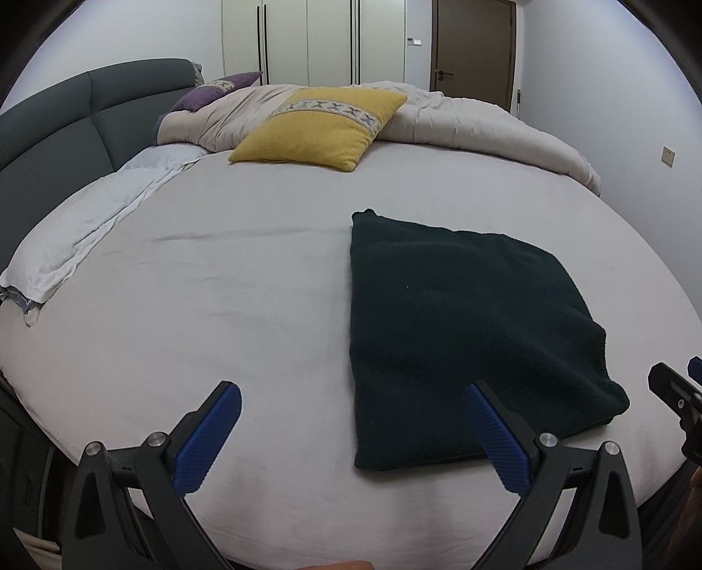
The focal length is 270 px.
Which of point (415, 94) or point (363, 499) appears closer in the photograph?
point (363, 499)

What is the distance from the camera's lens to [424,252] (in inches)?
9.62

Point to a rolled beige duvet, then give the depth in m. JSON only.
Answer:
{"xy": [482, 127], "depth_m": 0.659}

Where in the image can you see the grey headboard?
[53,136]

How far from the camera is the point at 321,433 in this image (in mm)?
167

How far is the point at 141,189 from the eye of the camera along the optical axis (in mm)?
580

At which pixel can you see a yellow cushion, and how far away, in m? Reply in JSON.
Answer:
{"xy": [320, 127], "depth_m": 0.561}

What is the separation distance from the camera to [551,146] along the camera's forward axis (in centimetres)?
62.7

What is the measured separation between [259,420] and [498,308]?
0.204m

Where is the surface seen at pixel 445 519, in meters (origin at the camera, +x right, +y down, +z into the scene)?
(0.059, 0.137, 0.119)

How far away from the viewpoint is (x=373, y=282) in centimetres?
23.0

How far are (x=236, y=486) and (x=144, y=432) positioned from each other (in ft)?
0.313

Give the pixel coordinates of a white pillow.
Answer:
(88,233)

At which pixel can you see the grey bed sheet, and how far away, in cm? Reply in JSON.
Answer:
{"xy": [220, 307], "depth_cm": 25.3}

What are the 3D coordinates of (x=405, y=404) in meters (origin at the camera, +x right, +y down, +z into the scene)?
(0.034, 0.066, 0.161)

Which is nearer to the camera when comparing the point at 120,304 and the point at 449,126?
the point at 120,304

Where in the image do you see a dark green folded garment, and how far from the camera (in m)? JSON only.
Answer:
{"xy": [464, 333], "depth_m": 0.184}

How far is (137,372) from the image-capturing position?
19.1 cm

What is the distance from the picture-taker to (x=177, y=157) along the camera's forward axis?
729 mm

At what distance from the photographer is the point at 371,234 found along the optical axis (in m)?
0.291

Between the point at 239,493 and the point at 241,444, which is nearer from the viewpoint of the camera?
the point at 239,493

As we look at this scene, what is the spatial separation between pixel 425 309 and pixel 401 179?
0.404m
